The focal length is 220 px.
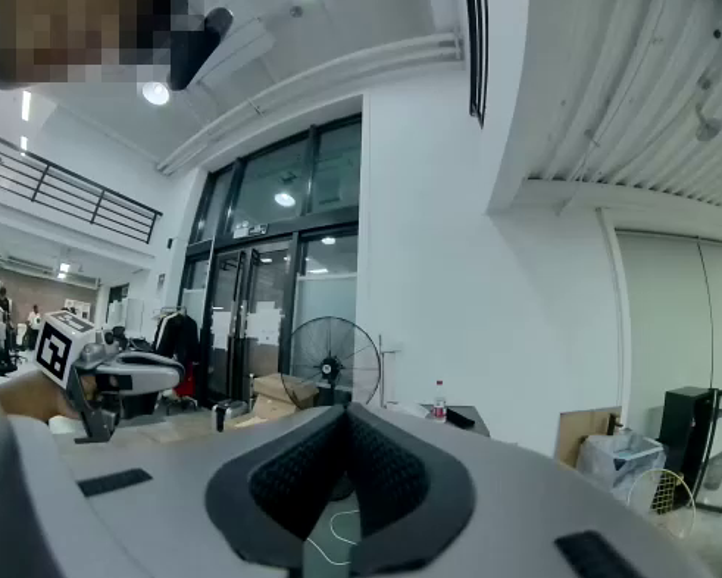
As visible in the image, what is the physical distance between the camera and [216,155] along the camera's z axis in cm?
342.1

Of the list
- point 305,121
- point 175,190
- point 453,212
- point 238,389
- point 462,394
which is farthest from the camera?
point 175,190

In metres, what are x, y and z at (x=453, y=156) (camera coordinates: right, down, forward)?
(0.906, -1.289, 1.929)

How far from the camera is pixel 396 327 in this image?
1.806 meters

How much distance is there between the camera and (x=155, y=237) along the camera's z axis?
3.715 metres

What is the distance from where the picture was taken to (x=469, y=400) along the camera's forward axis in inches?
59.47

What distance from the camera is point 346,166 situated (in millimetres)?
2815

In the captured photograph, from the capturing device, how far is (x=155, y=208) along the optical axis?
3675mm

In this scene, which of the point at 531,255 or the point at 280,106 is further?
the point at 280,106

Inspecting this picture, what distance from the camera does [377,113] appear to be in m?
2.348

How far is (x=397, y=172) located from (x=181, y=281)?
13.312 ft

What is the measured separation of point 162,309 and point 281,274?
248.1cm

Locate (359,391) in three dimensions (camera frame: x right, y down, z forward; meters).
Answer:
(-0.007, 0.865, 1.760)

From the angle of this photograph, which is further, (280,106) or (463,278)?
(280,106)

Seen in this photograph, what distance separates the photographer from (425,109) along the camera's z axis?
2.149 metres

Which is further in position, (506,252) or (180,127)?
(180,127)

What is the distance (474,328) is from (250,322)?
100.81 inches

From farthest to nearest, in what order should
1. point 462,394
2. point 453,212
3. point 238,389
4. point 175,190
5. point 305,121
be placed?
point 175,190 > point 305,121 > point 238,389 > point 453,212 > point 462,394

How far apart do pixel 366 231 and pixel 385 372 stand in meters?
1.274

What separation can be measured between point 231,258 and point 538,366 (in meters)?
3.852

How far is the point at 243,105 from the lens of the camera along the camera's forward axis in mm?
2706

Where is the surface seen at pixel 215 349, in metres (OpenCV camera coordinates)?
(-2.153, 0.882, 2.849)

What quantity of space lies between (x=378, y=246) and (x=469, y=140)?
1456 mm
